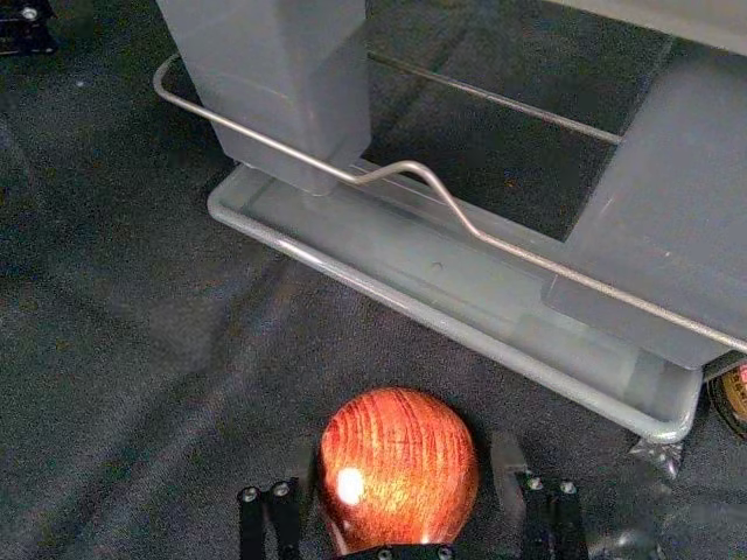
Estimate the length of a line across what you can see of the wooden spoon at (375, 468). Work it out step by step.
Real size ≈ 6.0 cm
Opposite edges: (320, 474), (476, 460)
Size in the image = √((476 - 320)² + (474 - 460)²) = 157 px
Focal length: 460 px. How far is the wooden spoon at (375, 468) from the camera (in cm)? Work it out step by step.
Depth = focal length × real size / size in the image = 460 × 6.0 / 157 = 17.6 cm
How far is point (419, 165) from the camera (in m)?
0.135
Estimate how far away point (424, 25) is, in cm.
33.0
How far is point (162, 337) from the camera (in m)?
0.217
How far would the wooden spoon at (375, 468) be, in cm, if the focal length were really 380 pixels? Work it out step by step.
Depth = focal length × real size / size in the image = 380 × 6.0 / 157 = 14.5 cm
